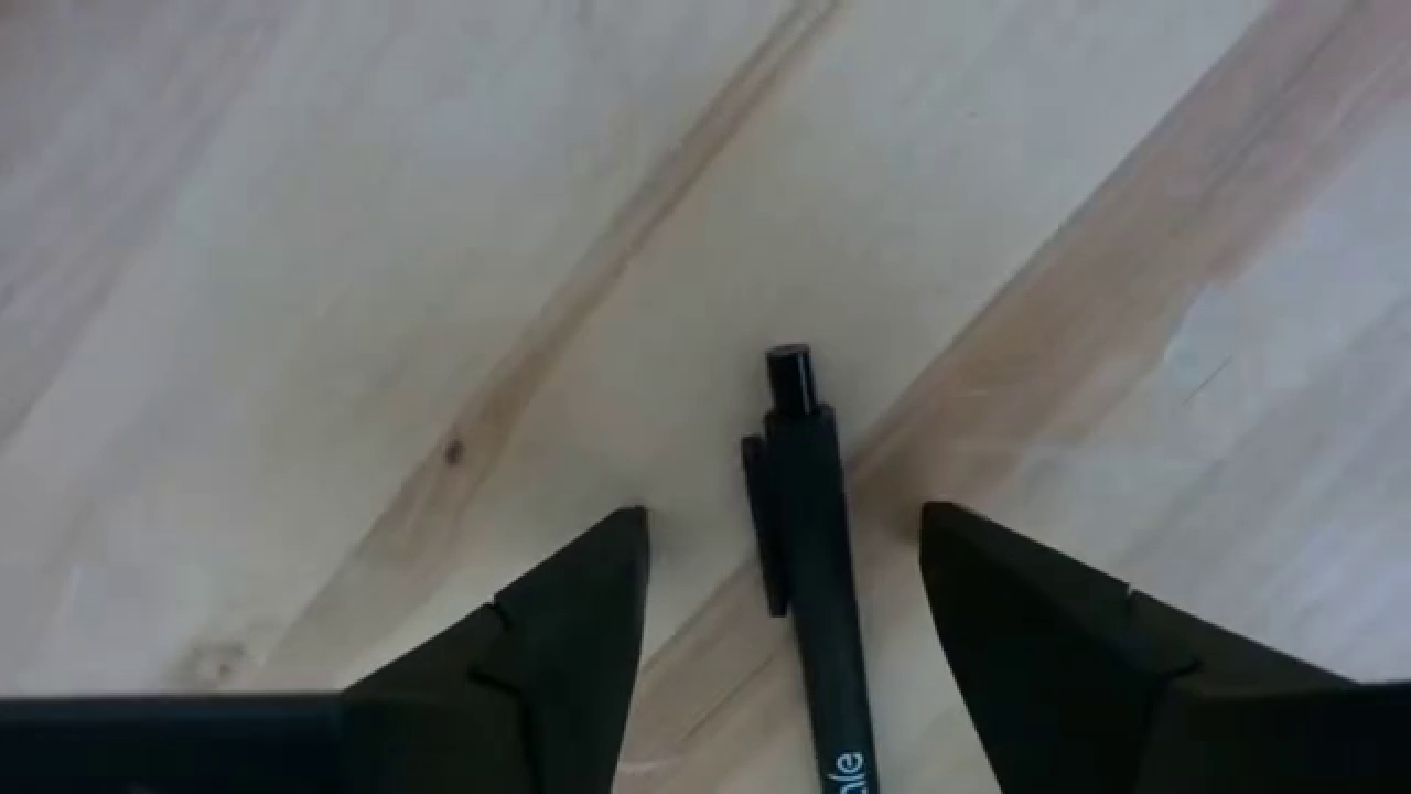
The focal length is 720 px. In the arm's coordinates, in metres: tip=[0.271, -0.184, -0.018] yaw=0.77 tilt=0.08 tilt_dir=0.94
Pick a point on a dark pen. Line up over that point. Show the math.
Dark pen: at (805, 578)
Going straight down, the gripper lands at: (777, 529)
Error right in the image ≈ 0.003 m
Error up in the image ≈ -0.003 m
Image right, in the arm's axes = (cos(yaw), sin(yaw)) = (cos(0.77), sin(0.77)) = (0.718, 0.696)
Image up, in the arm's axes = (-sin(yaw), cos(yaw)) = (-0.696, 0.718)
Move = error right * image right + error up * image up = 0.003 * (0.718, 0.696) + (-0.003) * (-0.696, 0.718) = (0.004, 0.000) m
Goal = tip + move = (0.271, -0.184) + (0.004, 0.000) = (0.275, -0.184) m
Length of the move = sqrt(0.004^2 + 0.000^2) = 0.004 m
Lined up before moving (within 0.02 m)? 0.004 < 0.02, so yes
